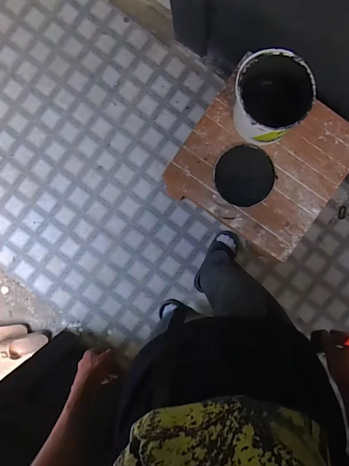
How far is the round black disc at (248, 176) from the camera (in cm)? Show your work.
Endpoints: (244, 144), (244, 207)
Real span ≈ 18.7 cm
Span in the image = 207 − 144 = 63 px
Focal length ≈ 320 px
Distance from the camera = focal length × real span / span in the image = 320 × 18.7 / 63 = 95.0 cm
